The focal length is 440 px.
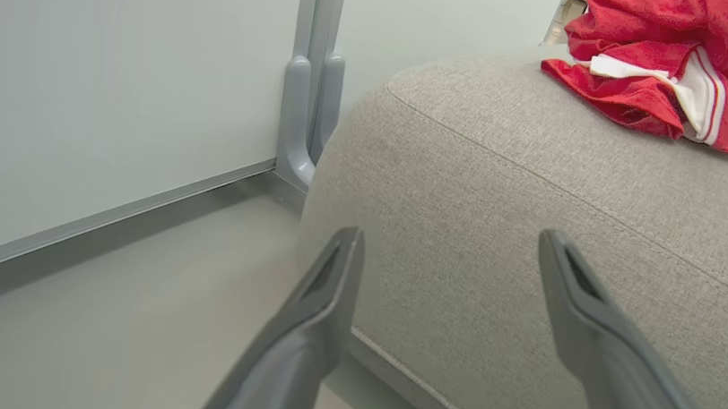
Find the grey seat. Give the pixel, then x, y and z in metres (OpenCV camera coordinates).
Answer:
(670,268), at (0.191, 0.040, 0.244)

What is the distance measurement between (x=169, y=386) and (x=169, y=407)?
0.023 metres

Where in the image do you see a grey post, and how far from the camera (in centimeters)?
(307, 89), 64.2 centimeters

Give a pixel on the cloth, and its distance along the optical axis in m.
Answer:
(688,9), 0.317 m

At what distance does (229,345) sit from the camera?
502 mm

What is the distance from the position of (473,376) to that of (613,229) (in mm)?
159

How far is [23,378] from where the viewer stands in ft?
1.419

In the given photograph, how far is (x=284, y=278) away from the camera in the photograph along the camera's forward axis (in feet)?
1.957

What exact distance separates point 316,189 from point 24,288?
0.347 m

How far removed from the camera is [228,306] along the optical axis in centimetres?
54.4

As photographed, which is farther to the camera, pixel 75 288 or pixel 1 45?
pixel 75 288

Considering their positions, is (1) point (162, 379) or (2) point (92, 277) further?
(2) point (92, 277)

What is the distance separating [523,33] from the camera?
117.0 centimetres

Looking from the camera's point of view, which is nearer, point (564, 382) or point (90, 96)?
point (564, 382)

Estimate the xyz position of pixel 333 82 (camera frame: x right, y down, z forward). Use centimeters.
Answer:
(-4.3, -18.4, 68.2)

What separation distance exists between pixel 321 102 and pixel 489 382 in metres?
0.491

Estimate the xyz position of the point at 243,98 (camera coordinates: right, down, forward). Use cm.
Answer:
(-14.8, -13.3, 58.7)

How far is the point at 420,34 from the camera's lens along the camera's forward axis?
80.7 cm

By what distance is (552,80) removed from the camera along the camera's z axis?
1.262 feet

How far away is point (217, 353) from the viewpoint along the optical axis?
0.492m
